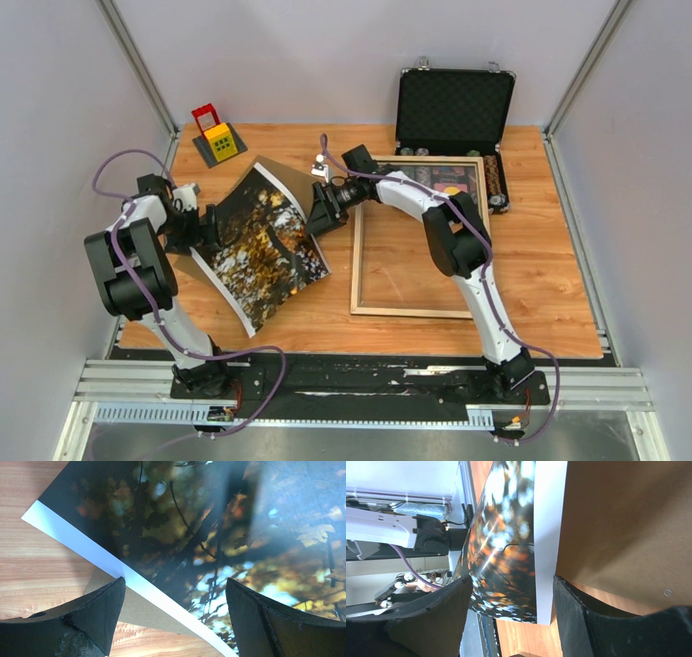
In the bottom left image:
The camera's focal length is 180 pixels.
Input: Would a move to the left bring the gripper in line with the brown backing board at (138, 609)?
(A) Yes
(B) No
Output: A
